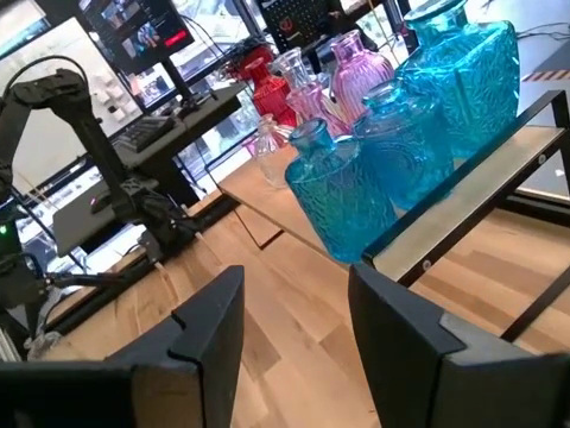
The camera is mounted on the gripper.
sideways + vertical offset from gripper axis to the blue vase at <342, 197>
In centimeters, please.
4.6 centimeters right and 3.0 centimeters down
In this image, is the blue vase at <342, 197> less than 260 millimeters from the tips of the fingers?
yes
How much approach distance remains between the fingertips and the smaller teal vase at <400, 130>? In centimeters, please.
17.8 centimeters
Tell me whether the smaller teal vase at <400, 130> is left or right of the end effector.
right
